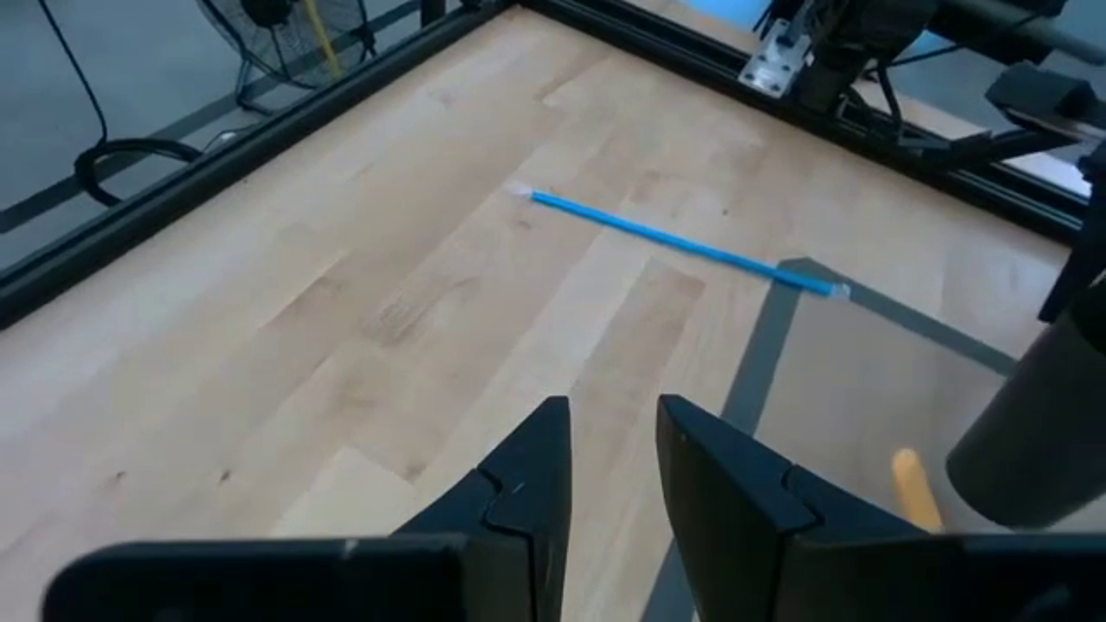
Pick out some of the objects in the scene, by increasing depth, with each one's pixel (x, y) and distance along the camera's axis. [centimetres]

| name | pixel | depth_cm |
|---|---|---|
| black cylindrical cup | [1034, 456] | 28.0 |
| orange stick | [918, 505] | 35.6 |
| blue plastic tube | [819, 287] | 46.1 |

